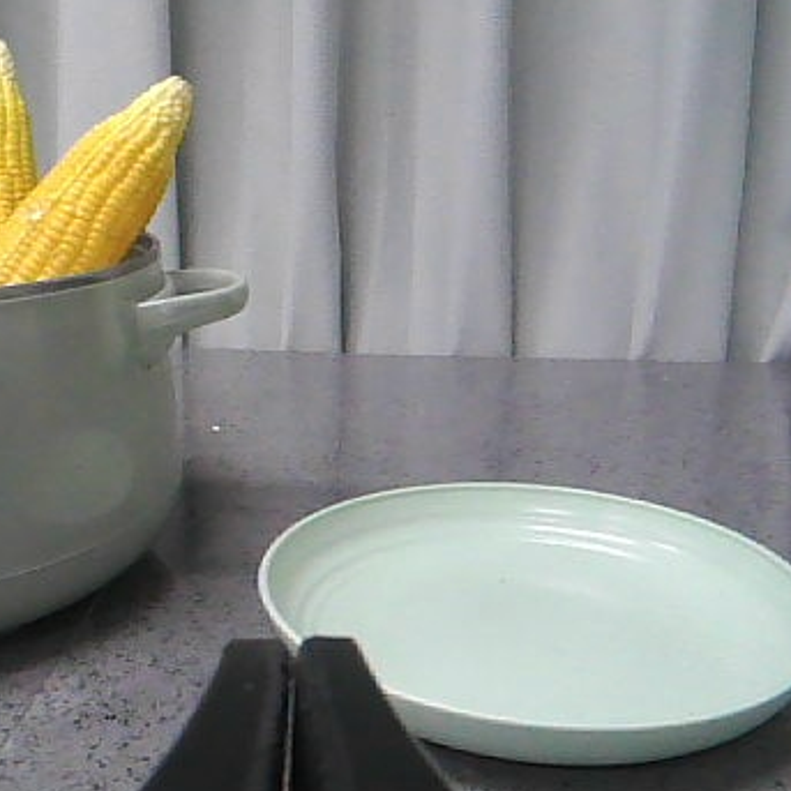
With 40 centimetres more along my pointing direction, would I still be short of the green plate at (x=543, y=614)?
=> no
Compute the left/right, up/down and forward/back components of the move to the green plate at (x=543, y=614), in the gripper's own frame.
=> 96 millimetres to the right, 146 millimetres down, 277 millimetres forward
